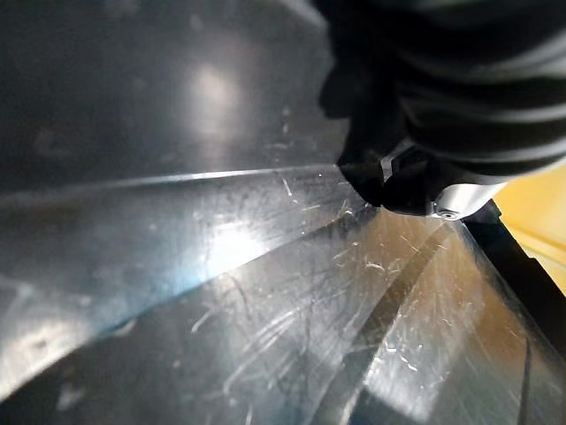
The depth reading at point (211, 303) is 6 centimeters.
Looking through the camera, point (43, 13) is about 3 centimeters away.
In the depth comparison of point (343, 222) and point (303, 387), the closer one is point (303, 387).
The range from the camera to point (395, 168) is 12 centimeters.
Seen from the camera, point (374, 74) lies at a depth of 7 centimeters.
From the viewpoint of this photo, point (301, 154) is 9 centimeters away.
